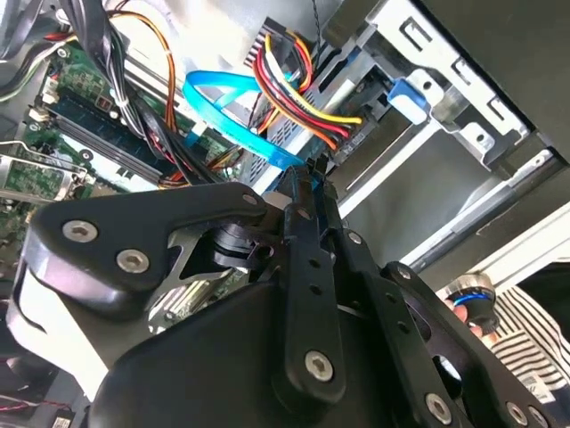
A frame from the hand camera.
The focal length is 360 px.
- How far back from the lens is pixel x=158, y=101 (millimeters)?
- 287 millimeters.
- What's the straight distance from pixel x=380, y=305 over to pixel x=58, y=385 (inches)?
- 13.1 inches.
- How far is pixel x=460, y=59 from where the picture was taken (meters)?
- 0.123 meters.
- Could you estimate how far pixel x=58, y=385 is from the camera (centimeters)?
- 30.4 centimeters.
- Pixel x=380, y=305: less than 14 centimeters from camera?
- Yes.
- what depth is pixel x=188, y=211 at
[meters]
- 0.090 meters.
